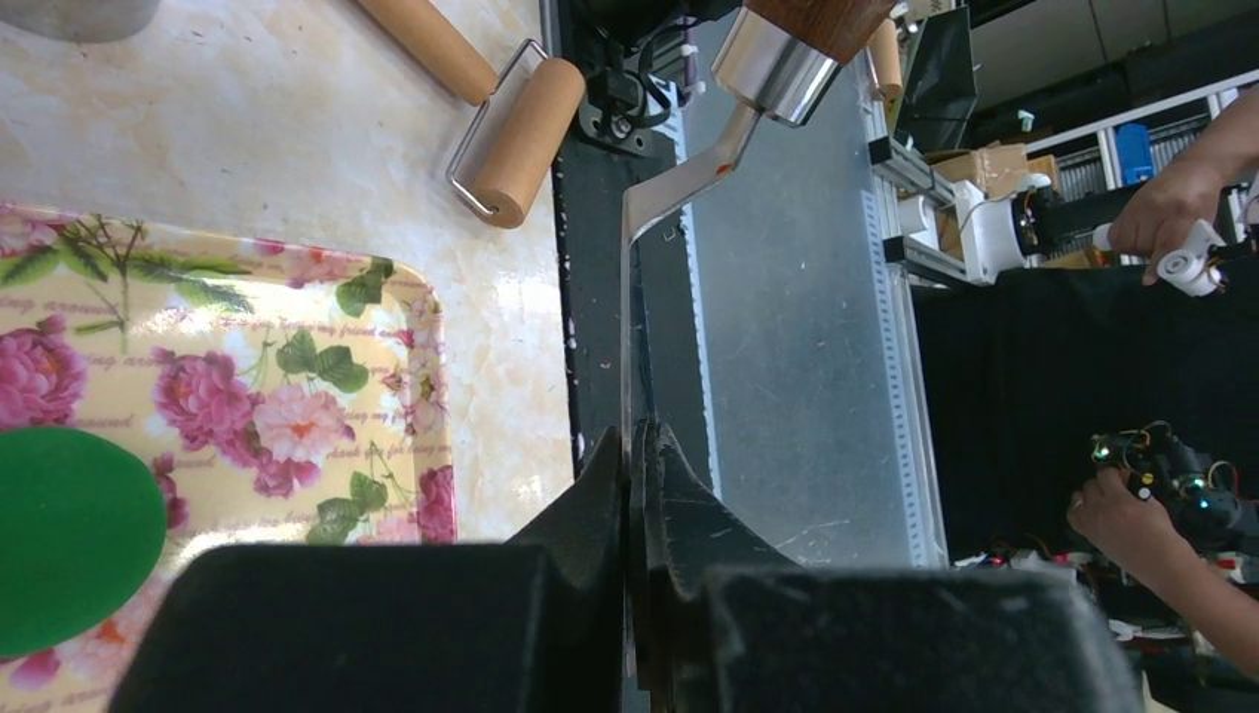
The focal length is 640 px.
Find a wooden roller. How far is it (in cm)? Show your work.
Location: (512, 170)
Edge pixels: (502, 129), (554, 155)
Size in the image = sqrt((554 - 502)^2 + (155 - 129)^2) = 58 px
Actual size: about 2.9 cm
Distance = focal length * actual size / size in the image = 640 * 2.9 / 58 = 32.0 cm
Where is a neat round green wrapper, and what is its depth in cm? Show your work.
Location: (80, 493)
Edge pixels: (83, 432), (83, 632)
Size in the image = 632 - 432 = 200 px
Actual size: about 5.9 cm
Distance = focal length * actual size / size in the image = 640 * 5.9 / 200 = 18.9 cm
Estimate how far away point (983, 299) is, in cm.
91.8
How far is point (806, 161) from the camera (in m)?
0.641
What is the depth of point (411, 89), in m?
0.315
